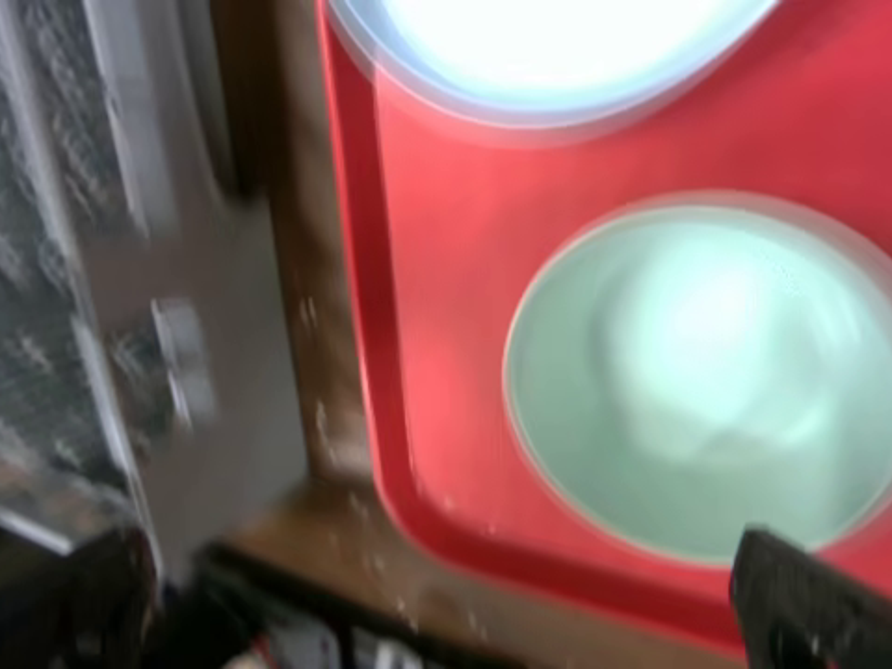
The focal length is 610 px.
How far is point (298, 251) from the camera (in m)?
0.301
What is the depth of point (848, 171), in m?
0.185
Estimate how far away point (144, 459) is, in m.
0.260
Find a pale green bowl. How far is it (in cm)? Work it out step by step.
Position in the image: (727, 359)
Opposite edges: (658, 551), (788, 203)
Size in the image = sqrt((788 - 658)^2 + (551 - 203)^2) = 371 px
Real size: about 13.5 cm
Depth = focal length * real size / size in the image = 610 * 13.5 / 371 = 22.2 cm
